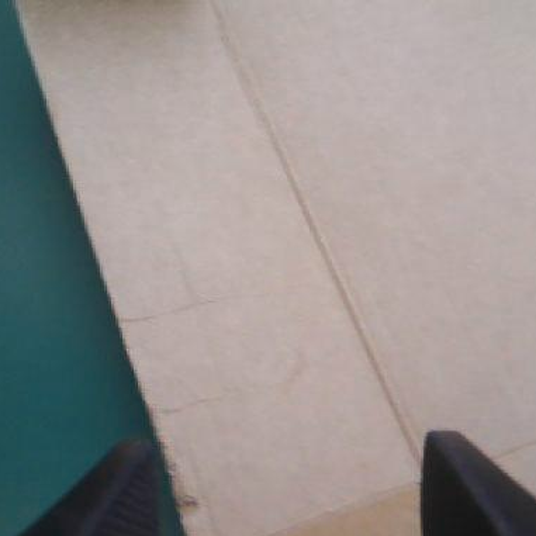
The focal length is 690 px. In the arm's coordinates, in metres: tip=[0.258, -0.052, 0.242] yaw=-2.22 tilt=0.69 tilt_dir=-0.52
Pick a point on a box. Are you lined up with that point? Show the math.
Box: at (400, 210)
Spot straight below the gripper: (333, 510)
Offset right in the picture ≈ 0.038 m
Offset up in the picture ≈ 0.133 m
Picture right, in the arm's axes = (cos(yaw), sin(yaw)) = (cos(-2.22), sin(-2.22)) = (-0.605, -0.797)
Picture up, in the arm's axes = (-sin(yaw), cos(yaw)) = (0.797, -0.605)
Move = offset right × picture right + offset up × picture up = 0.038 × (-0.605, -0.797) + 0.133 × (0.797, -0.605) = (0.083, -0.111) m
New position = tip + move = (0.258, -0.052) + (0.083, -0.111) = (0.341, -0.163) m
Distance to move = √(0.083² + (-0.111)²) = 0.139 m
Lined up (within 0.02 m)? 0.139 ≥ 0.02, so no
